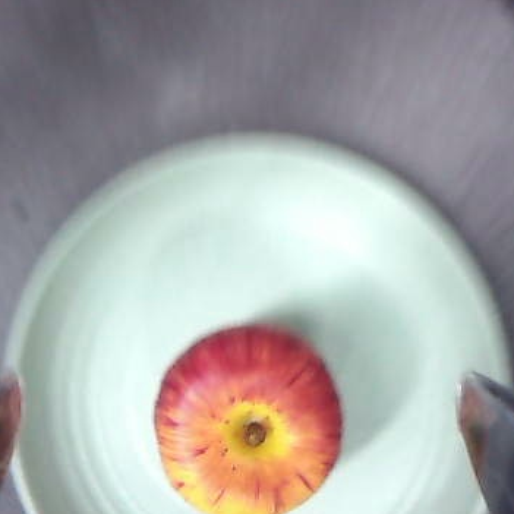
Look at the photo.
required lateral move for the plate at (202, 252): Left.
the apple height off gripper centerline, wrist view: 5.6 cm down.
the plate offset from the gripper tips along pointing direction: 15.3 cm.
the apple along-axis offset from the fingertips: 6.9 cm.
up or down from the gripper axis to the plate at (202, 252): Down.
